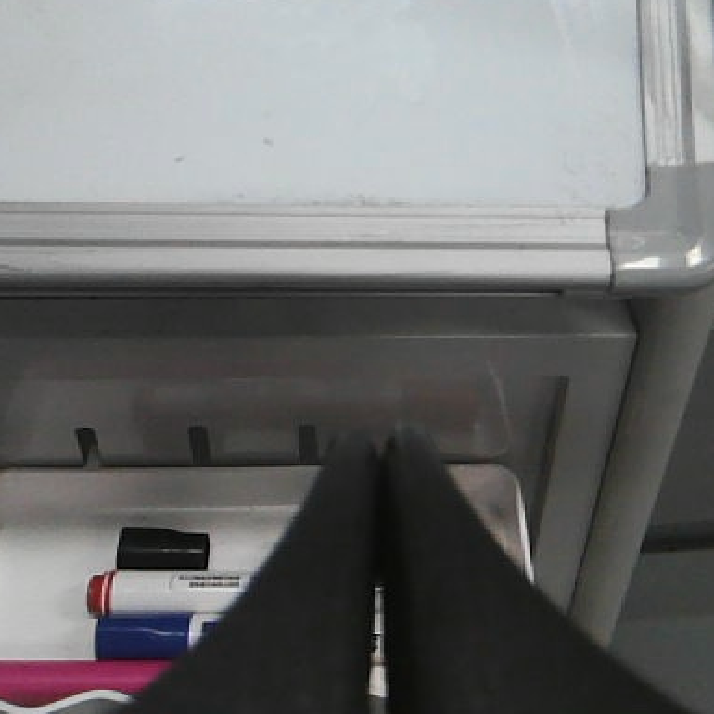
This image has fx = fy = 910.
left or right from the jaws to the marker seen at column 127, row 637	left
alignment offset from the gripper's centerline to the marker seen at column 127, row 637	left: 3.4 in; down: 6.3 in
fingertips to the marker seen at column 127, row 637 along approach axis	5.8 in
